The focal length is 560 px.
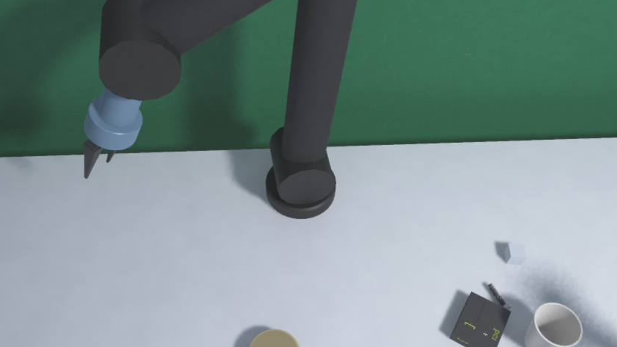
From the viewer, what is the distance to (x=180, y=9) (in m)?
0.71

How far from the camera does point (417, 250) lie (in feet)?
3.47

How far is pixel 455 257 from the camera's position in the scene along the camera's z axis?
1.05m

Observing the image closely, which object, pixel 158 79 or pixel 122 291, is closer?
pixel 158 79

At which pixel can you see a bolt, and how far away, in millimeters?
(498, 297), 989 millimeters

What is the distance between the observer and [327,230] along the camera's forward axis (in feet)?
3.54

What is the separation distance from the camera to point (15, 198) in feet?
3.63

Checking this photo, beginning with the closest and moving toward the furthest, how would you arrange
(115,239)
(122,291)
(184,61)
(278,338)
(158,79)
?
(158,79) → (278,338) → (122,291) → (115,239) → (184,61)

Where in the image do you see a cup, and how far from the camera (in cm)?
(553,329), 94.7 cm

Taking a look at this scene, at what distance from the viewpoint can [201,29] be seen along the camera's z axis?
2.394ft

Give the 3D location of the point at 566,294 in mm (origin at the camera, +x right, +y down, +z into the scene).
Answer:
(465, 218, 1011)

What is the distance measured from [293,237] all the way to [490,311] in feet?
1.23

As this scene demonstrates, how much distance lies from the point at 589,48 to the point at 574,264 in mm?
469

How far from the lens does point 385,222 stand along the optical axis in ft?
3.59

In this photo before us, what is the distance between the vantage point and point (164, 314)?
38.13 inches

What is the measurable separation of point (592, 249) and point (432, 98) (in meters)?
0.46

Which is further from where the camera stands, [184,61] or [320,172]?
[184,61]

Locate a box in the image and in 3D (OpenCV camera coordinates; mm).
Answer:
(481, 325), at (290, 256, 942)

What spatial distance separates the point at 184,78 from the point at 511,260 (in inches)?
29.47

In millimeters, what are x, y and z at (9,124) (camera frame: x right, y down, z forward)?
(-676, -111, 1262)
